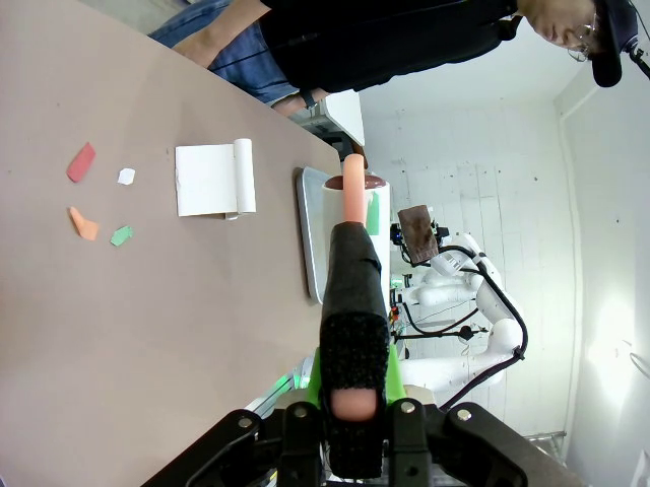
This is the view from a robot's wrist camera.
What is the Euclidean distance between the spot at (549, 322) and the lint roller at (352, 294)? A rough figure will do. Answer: approx. 4.0 m
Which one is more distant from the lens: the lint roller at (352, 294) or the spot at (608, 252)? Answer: the spot at (608, 252)
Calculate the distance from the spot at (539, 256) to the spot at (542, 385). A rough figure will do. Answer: approx. 1.4 m
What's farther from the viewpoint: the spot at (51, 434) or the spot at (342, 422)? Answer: the spot at (51, 434)
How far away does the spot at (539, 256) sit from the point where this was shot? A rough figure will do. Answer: approx. 3.3 m
